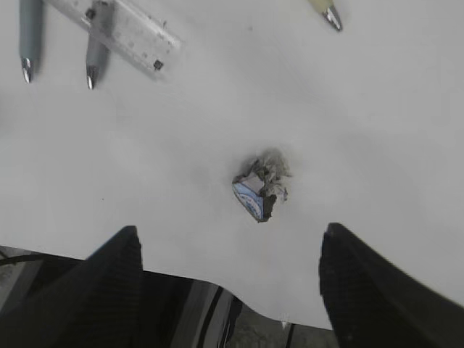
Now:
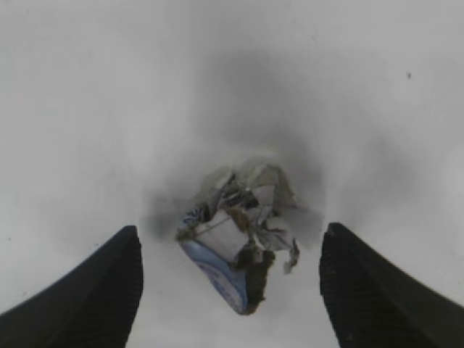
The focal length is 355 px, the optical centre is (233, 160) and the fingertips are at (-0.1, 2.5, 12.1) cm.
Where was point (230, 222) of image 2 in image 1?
[256, 177]
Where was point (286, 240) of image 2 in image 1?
[282, 189]
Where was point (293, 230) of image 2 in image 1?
[285, 184]
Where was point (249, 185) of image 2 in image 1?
[265, 163]
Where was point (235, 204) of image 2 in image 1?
[259, 171]
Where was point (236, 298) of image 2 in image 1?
[258, 211]
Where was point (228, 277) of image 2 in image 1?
[255, 200]
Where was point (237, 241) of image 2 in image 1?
[259, 183]
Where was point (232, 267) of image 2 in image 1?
[257, 196]
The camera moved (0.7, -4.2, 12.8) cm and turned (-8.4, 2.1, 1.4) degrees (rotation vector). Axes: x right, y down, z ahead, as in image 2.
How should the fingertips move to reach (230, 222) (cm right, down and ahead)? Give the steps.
In image 1: (256, 177)
Lens distortion: small
Corrected for the turn = (256, 177) rotated by (8.4, -2.1, -1.4) degrees = (243, 124)
Disparity in y = 124 - 222 = -98 px
Pixels from centre = 124 - 160 = -36 px
Depth = (focal length · move down - pixels from centre · move ahead) / disparity = (355 · (-4.2) - (-36) · 12.8) / (-98) = (-1491 - (-460.8)) / (-98) = -1030.2 / (-98) = 10.5 cm
Right of the camera = (x - centre x) · depth / focal length = (230 - 233) · 10.5 / 355 = -0.1 cm
Down from the camera = (y - centre y) · depth / focal length = (222 - 160) · 10.5 / 355 = 1.8 cm
From the fingertips = (right, down, depth) - fingertips = (-0.1, 1.8, 10.5) - (-0.1, 2.5, 12.1) = (0.0, -0.7, -1.6) cm
Between the fingers? maybe
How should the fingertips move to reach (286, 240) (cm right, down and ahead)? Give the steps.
In image 1: (282, 189)
Lens distortion: small
Corrected for the turn = (282, 189) rotated by (8.4, -2.1, -1.4) degrees = (269, 136)
Disparity in y = 136 - 240 = -104 px
Pixels from centre = 136 - 160 = -24 px
Depth = (focal length · move down - pixels from centre · move ahead) / disparity = (355 · (-4.2) - (-24) · 12.8) / (-104) = (-1491 - (-307.2)) / (-104) = -1183.8 / (-104) = 11.4 cm
Right of the camera = (x - centre x) · depth / focal length = (286 - 233) · 11.4 / 355 = 1.7 cm
Down from the camera = (y - centre y) · depth / focal length = (240 - 160) · 11.4 / 355 = 2.6 cm
From the fingertips = (right, down, depth) - fingertips = (1.7, 2.6, 11.4) - (-0.1, 2.5, 12.1) = (1.8, 0.1, -0.7) cm
Between the fingers? yes
